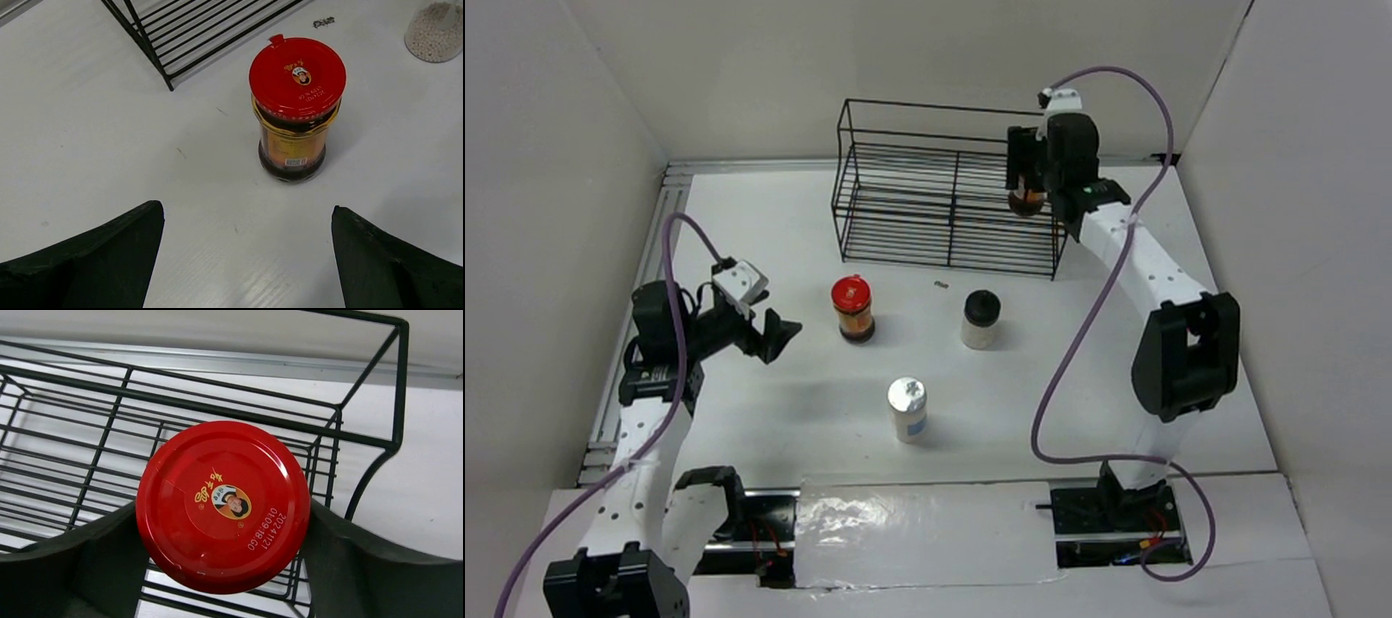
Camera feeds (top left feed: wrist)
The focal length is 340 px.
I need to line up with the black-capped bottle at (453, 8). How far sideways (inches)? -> The side offset from the fingertips to the black-capped bottle at (453, 8) works out to 7.5 in to the right.
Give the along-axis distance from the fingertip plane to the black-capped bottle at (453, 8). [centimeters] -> The black-capped bottle at (453, 8) lies ahead of the gripper tips, along the gripper axis, by 25.0 cm.
